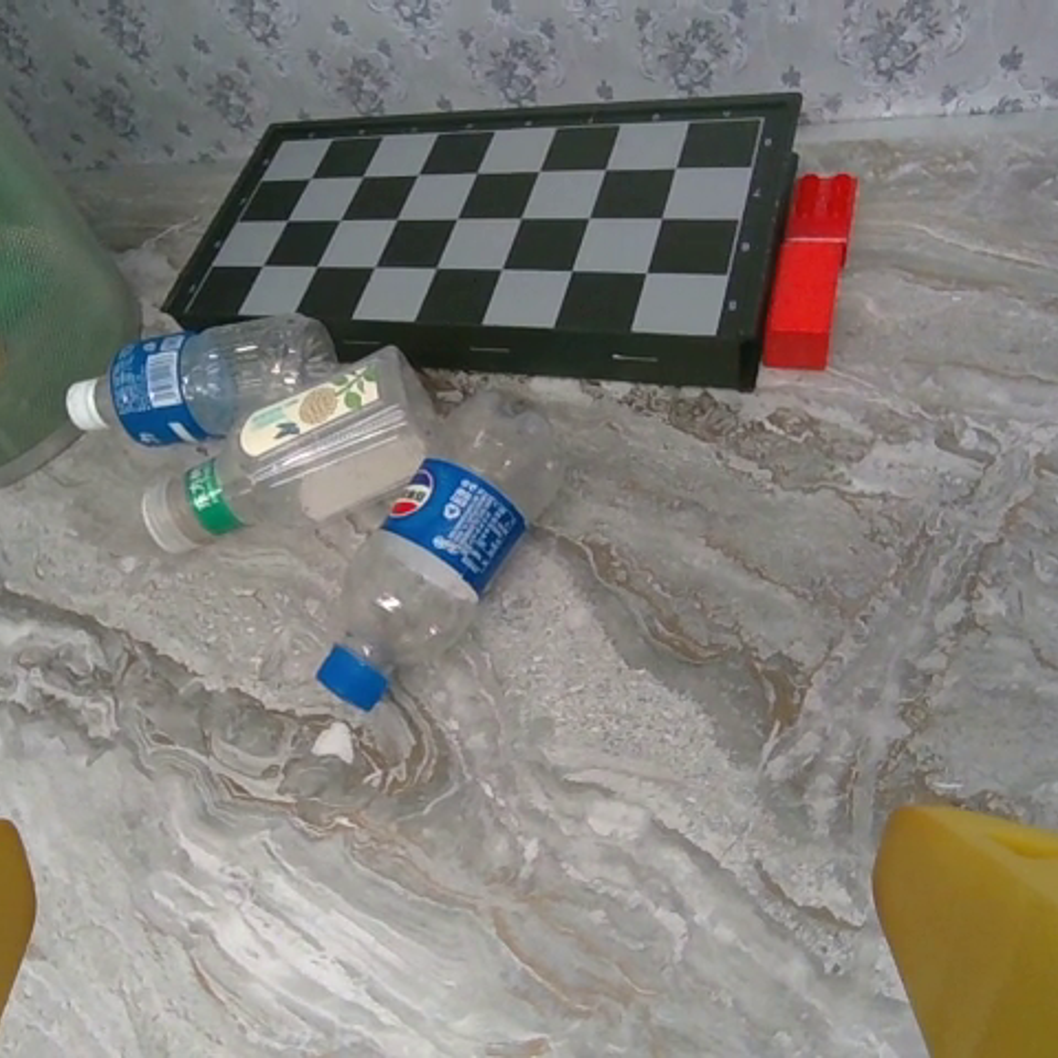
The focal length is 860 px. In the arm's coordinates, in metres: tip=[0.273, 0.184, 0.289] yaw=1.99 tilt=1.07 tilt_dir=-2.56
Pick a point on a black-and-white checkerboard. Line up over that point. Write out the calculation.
Black-and-white checkerboard: at (624, 221)
Where the gripper would land: (672, 1031)
Error right in the picture ~ 0.039 m (as if seen from straight overhead; perspective puts the point's pixel left of the landing spot)
Error up in the picture ~ 0.376 m
Picture right, in the arm's axes = (cos(yaw), sin(yaw)) = (cos(1.99), sin(1.99)) = (-0.407, 0.913)
Picture up, in the arm's axes = (-sin(yaw), cos(yaw)) = (-0.913, -0.407)
Move = error right * picture right + error up * picture up = 0.039 * (-0.407, 0.913) + 0.376 * (-0.913, -0.407) = (-0.359, -0.117) m
Goal = tip + move = (0.273, 0.184) + (-0.359, -0.117) = (-0.086, 0.067) m
Length of the move = sqrt((-0.359)**2 + (-0.117)**2) = 0.378 m
Lined up to begin with (within 0.02 m)? 0.378 >= 0.02, so no
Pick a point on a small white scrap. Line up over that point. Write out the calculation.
Small white scrap: at (336, 743)
Where the gripper would land: (672, 1031)
Error right in the picture ~ -0.136 m
Error up in the picture ~ 0.122 m
Picture right, in the arm's axes = (cos(yaw), sin(yaw)) = (cos(1.99), sin(1.99)) = (-0.407, 0.913)
Picture up, in the arm's axes = (-sin(yaw), cos(yaw)) = (-0.913, -0.407)
Move = error right * picture right + error up * picture up = -0.136 * (-0.407, 0.913) + 0.122 * (-0.913, -0.407) = (-0.056, -0.174) m
Goal = tip + move = (0.273, 0.184) + (-0.056, -0.174) = (0.217, 0.010) m
Length of the move = sqrt((-0.056)**2 + (-0.174)**2) = 0.183 m
Lined up to begin with (within 0.02 m)? 0.183 >= 0.02, so no
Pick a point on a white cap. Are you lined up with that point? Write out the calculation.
White cap: at (164, 530)
Where the gripper would land: (672, 1031)
Error right in the picture ~ -0.226 m
Error up in the picture ~ 0.239 m
Picture right, in the arm's axes = (cos(yaw), sin(yaw)) = (cos(1.99), sin(1.99)) = (-0.407, 0.913)
Picture up, in the arm's axes = (-sin(yaw), cos(yaw)) = (-0.913, -0.407)
Move = error right * picture right + error up * picture up = -0.226 * (-0.407, 0.913) + 0.239 * (-0.913, -0.407) = (-0.126, -0.304) m
Goal = tip + move = (0.273, 0.184) + (-0.126, -0.304) = (0.147, -0.120) m
Length of the move = sqrt((-0.126)**2 + (-0.304)**2) = 0.329 m
Lined up (within 0.02 m)? 0.329 >= 0.02, so no
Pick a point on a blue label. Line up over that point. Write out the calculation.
Blue label: at (448, 512)
Where the gripper would land: (672, 1031)
Error right in the picture ~ -0.061 m
Error up in the picture ~ 0.198 m
Picture right, in the arm's axes = (cos(yaw), sin(yaw)) = (cos(1.99), sin(1.99)) = (-0.407, 0.913)
Picture up, in the arm's axes = (-sin(yaw), cos(yaw)) = (-0.913, -0.407)
Move = error right * picture right + error up * picture up = -0.061 * (-0.407, 0.913) + 0.198 * (-0.913, -0.407) = (-0.156, -0.136) m
Goal = tip + move = (0.273, 0.184) + (-0.156, -0.136) = (0.117, 0.048) m
Length of the move = sqrt((-0.156)**2 + (-0.136)**2) = 0.207 m
Lined up to begin with (within 0.02 m)? 0.207 >= 0.02, so no
